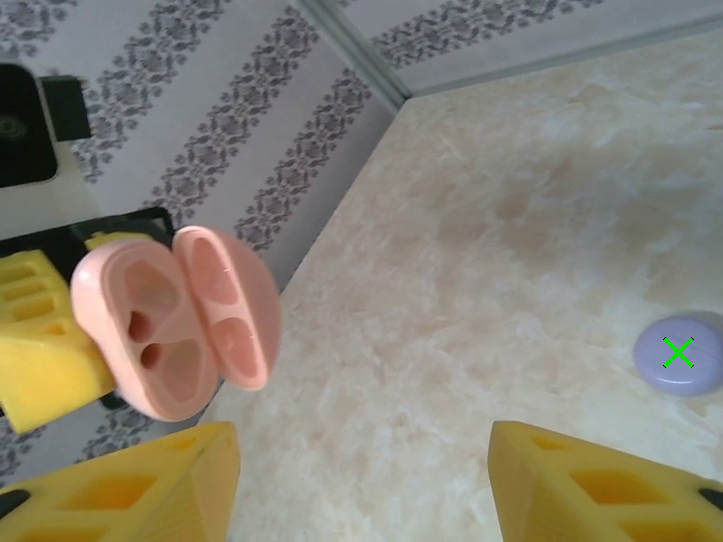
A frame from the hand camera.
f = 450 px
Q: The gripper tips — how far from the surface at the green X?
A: 25.3cm
